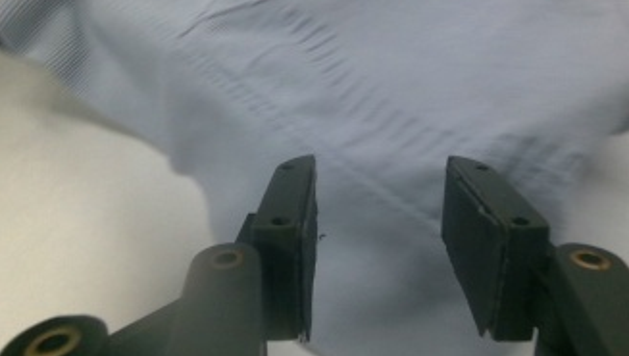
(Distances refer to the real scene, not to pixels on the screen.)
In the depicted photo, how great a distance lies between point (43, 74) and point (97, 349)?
23.2 centimetres

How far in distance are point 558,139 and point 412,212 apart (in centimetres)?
4.1

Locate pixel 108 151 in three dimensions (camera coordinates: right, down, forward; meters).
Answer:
(-0.096, -0.013, 0.201)

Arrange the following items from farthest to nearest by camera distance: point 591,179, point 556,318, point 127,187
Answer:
point 127,187 → point 591,179 → point 556,318

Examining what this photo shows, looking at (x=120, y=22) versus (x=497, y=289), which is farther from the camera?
(x=120, y=22)

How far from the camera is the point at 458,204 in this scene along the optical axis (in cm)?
8.6

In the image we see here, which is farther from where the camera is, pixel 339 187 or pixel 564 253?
pixel 339 187

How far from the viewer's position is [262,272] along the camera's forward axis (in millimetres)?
75

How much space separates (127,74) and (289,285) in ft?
0.551

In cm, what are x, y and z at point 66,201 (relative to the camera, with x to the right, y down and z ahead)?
(-10.8, 1.0, 18.9)

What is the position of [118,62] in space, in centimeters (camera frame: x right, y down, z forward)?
(-9.3, -5.5, 20.4)

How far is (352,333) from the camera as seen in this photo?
116 millimetres

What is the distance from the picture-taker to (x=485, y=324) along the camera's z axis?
0.074 metres

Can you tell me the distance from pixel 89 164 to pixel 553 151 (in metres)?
0.190

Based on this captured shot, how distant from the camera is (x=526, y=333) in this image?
0.236 ft

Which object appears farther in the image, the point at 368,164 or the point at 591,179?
the point at 591,179

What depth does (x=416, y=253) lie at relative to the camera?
0.111m

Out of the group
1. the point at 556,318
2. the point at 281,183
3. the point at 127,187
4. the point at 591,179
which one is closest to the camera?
the point at 556,318

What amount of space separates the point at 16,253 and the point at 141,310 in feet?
0.214

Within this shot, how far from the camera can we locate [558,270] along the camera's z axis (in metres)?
0.064

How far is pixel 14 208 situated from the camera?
0.191 metres

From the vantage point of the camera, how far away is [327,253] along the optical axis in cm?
12.4

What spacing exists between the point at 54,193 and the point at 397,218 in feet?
0.521
